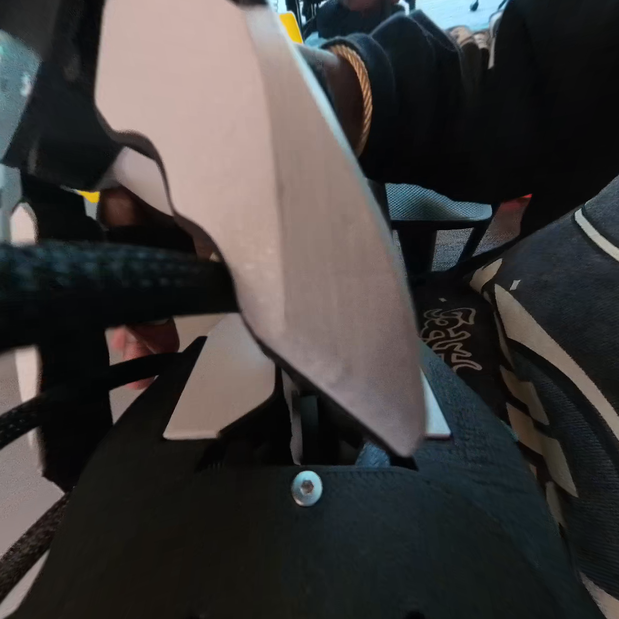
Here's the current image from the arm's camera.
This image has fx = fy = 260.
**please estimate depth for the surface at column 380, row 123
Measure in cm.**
about 14.2 cm

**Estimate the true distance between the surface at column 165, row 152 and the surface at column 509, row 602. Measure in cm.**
about 8.3 cm

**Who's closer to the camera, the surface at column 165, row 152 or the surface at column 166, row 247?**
the surface at column 165, row 152

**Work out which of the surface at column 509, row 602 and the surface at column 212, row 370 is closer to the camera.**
the surface at column 509, row 602

